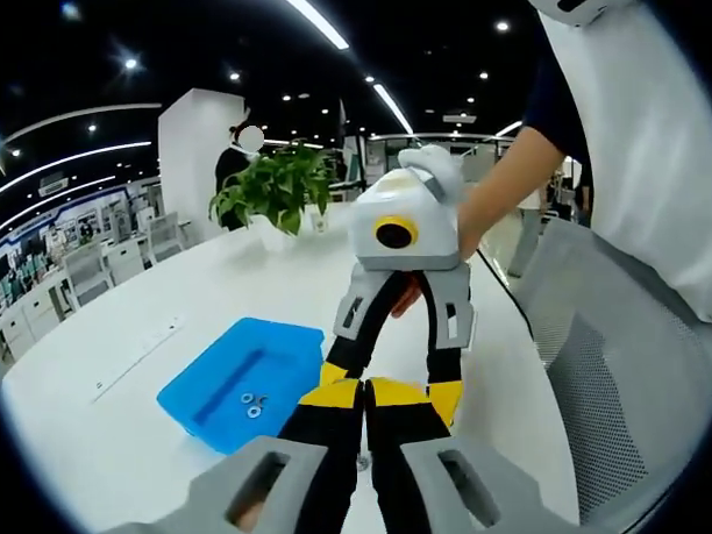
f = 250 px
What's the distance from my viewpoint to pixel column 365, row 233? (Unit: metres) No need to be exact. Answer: 0.16 m
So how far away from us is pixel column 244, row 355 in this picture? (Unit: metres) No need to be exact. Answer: 0.28 m
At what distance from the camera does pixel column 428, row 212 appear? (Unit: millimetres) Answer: 139 mm
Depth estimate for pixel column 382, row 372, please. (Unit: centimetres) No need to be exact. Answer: 26 cm
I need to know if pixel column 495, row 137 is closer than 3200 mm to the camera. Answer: no
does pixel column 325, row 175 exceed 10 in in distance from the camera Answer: yes
